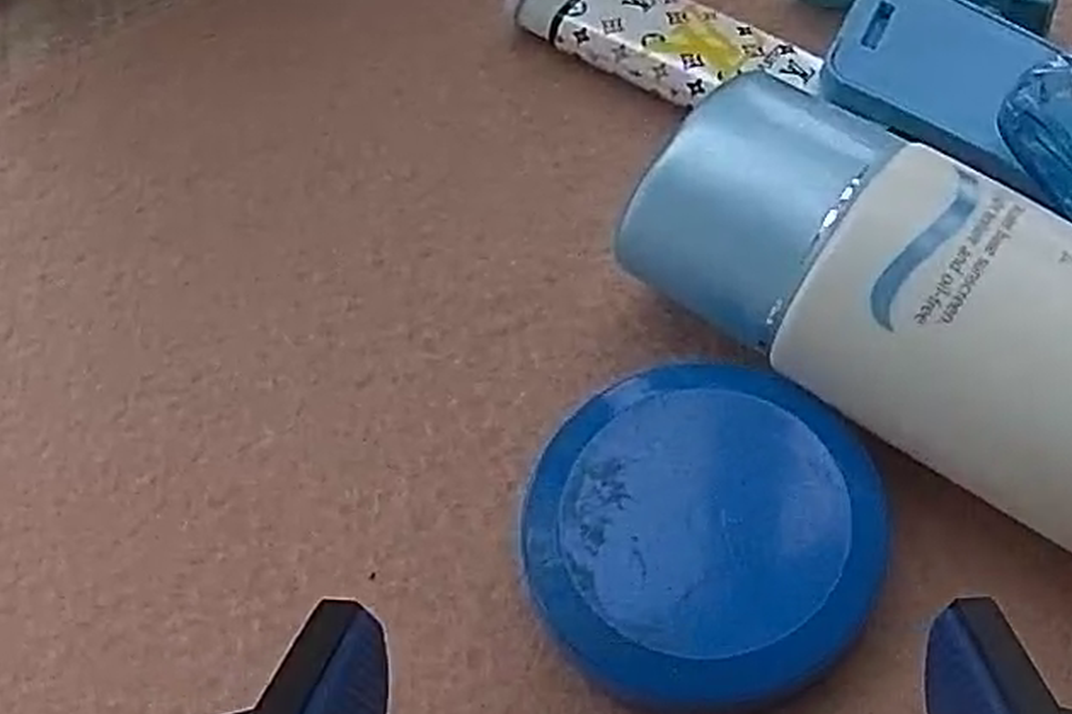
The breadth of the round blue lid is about 1.8 inches.
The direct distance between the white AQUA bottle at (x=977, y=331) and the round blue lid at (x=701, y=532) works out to 1.7 inches.
